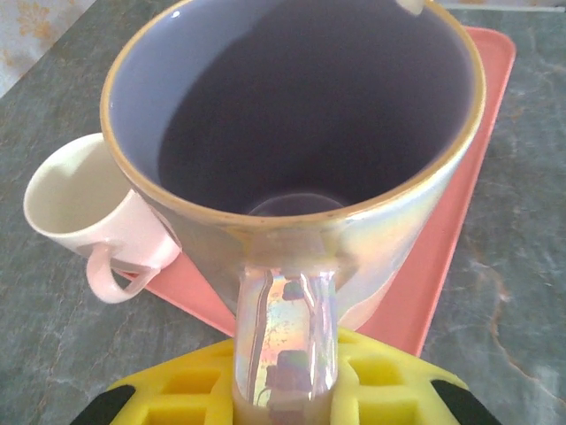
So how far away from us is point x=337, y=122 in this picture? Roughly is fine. Around 14 centimeters.
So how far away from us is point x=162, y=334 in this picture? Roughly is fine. Around 27 centimeters.
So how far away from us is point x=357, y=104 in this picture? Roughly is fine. Around 13 centimeters.
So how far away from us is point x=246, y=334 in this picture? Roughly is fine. Around 6 centimeters.
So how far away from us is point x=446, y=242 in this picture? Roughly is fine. Around 27 centimeters.
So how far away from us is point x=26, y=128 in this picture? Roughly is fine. Around 44 centimeters.
